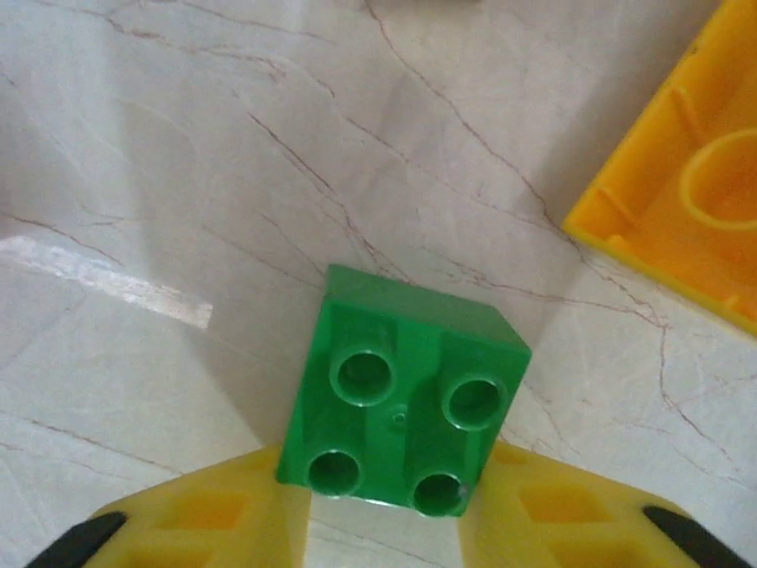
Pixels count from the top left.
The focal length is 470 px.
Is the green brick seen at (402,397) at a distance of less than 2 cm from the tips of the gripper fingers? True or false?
False.
